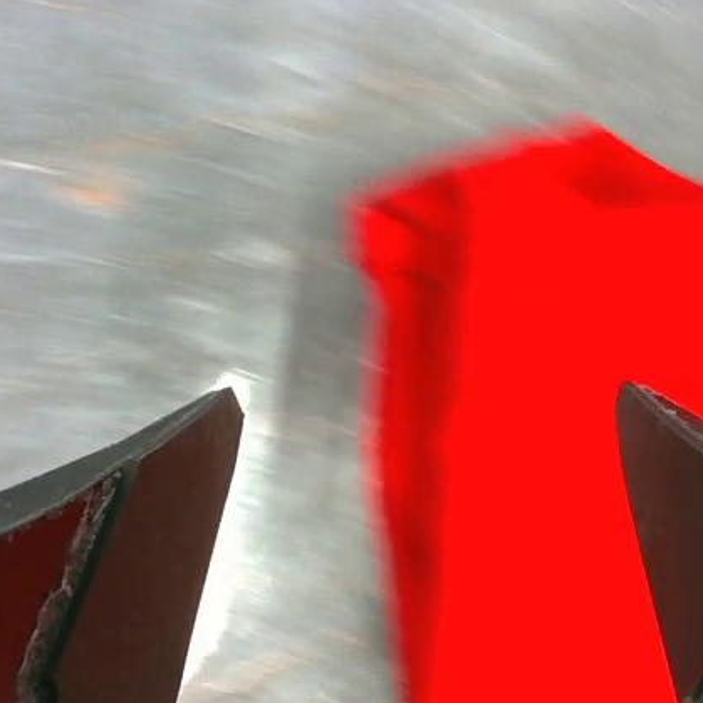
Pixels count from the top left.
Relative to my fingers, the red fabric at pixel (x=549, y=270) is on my right.
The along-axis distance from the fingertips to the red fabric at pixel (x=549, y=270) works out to 8.2 cm.
